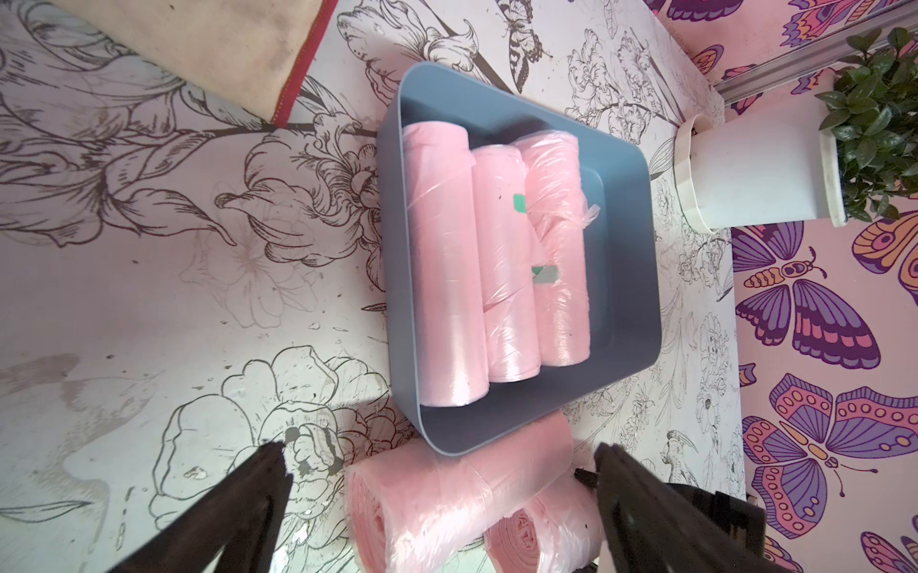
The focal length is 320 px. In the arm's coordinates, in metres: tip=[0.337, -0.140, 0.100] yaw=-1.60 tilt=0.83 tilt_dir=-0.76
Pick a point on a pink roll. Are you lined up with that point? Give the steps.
Pink roll: at (425, 500)
Spot straight below the gripper: (342, 401)
Gap right in the image ≈ 0.023 m
Gap up in the image ≈ -0.034 m
Image right, in the arm's axes = (cos(yaw), sin(yaw)) = (cos(-1.60), sin(-1.60)) = (-0.029, -1.000)
Image up, in the arm's axes = (-sin(yaw), cos(yaw)) = (1.000, -0.029)
Move = gap right * image right + gap up * image up = 0.023 * (-0.029, -1.000) + (-0.034) * (1.000, -0.029) = (-0.035, -0.022) m
New position = tip + move = (0.337, -0.140) + (-0.035, -0.022) = (0.302, -0.162) m
Length of the move = sqrt((-0.035)^2 + (-0.022)^2) = 0.041 m
Lined up (within 0.02 m)? 0.041 >= 0.02, so no
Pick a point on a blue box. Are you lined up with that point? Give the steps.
Blue box: at (438, 94)
Spot straight below the gripper: (342, 401)
Gap right in the image ≈ 0.036 m
Gap up in the image ≈ 0.157 m
Image right, in the arm's axes = (cos(yaw), sin(yaw)) = (cos(-1.60), sin(-1.60)) = (-0.029, -1.000)
Image up, in the arm's axes = (-sin(yaw), cos(yaw)) = (1.000, -0.029)
Move = gap right * image right + gap up * image up = 0.036 * (-0.029, -1.000) + 0.157 * (1.000, -0.029) = (0.156, -0.041) m
New position = tip + move = (0.337, -0.140) + (0.156, -0.041) = (0.493, -0.181) m
Length of the move = sqrt(0.156^2 + (-0.041)^2) = 0.161 m
Lined up (within 0.02 m)? 0.161 >= 0.02, so no
